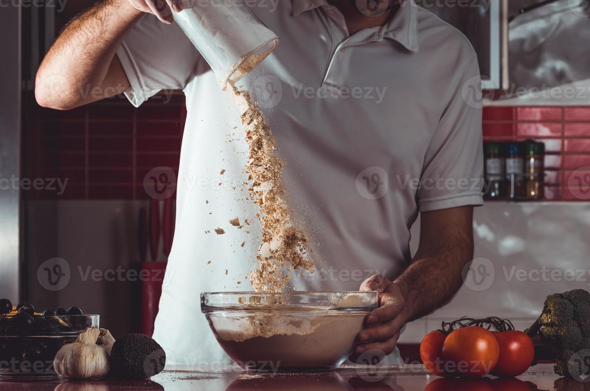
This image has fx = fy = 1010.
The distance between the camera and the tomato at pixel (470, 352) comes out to 1.17 metres.
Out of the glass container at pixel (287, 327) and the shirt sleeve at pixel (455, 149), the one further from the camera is the shirt sleeve.
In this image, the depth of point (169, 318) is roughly 1.61 metres.
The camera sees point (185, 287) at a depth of 1.60 metres.
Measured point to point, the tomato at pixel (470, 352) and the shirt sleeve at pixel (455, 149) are 0.57 metres apart.
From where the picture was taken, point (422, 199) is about 1.70 metres away.
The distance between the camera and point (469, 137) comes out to 1.70 metres.
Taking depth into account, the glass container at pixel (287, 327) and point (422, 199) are 0.58 metres apart.
